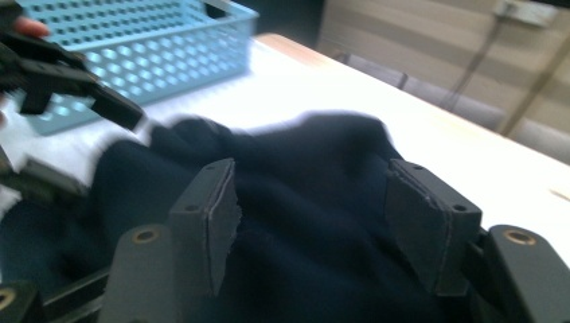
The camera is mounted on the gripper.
I'd like to know the distance between the surface at (x=270, y=283) and the surface at (x=65, y=176).
Options: 2.6 inches | 5.2 inches | 1.3 inches | 0.6 inches
5.2 inches
Straight-line distance, the surface at (x=70, y=77) to the surface at (x=551, y=61)?
Options: 140.0 inches | 90.1 inches | 58.0 inches
58.0 inches
Next: the surface at (x=316, y=108) or the surface at (x=390, y=93), which is closer to the camera?
Options: the surface at (x=390, y=93) | the surface at (x=316, y=108)
the surface at (x=316, y=108)
Please determine how far apart the surface at (x=459, y=233) and the surface at (x=316, y=108) are.
Options: 3.9 inches | 5.8 inches | 12.7 inches | 8.6 inches
12.7 inches
Give me the range from the camera to the surface at (x=459, y=233).
Options: 2.7 inches | 5.3 inches
2.7 inches
Depth comparison between the surface at (x=270, y=283) and the surface at (x=551, y=61): which is farther?
Options: the surface at (x=270, y=283) | the surface at (x=551, y=61)
the surface at (x=551, y=61)
